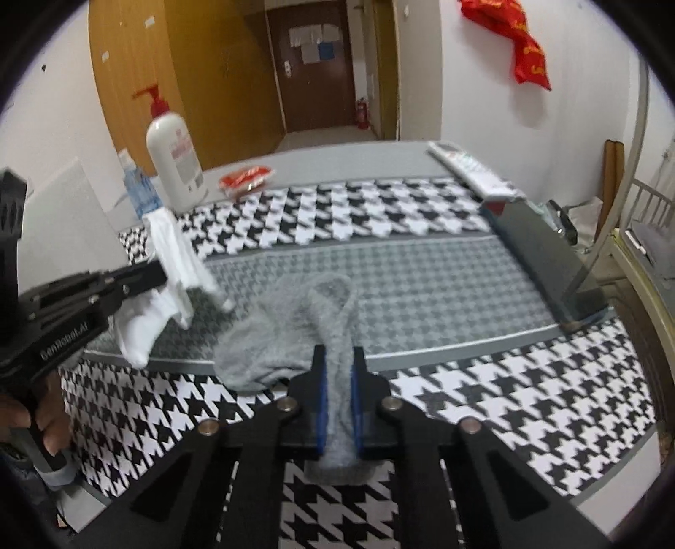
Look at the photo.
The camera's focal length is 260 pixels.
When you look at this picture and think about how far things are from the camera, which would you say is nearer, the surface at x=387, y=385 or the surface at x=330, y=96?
surface at x=387, y=385

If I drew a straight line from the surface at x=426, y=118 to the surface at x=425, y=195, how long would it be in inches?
49.0

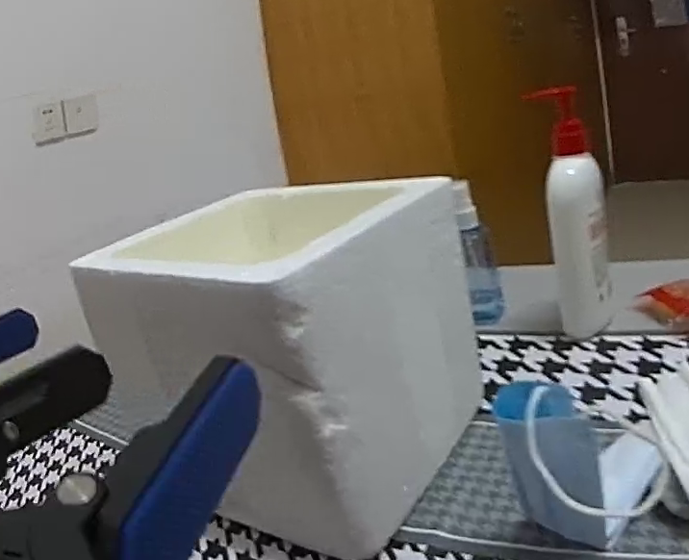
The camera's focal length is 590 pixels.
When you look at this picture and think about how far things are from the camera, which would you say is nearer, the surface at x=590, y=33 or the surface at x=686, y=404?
surface at x=686, y=404

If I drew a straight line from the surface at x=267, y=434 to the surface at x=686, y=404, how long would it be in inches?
8.8

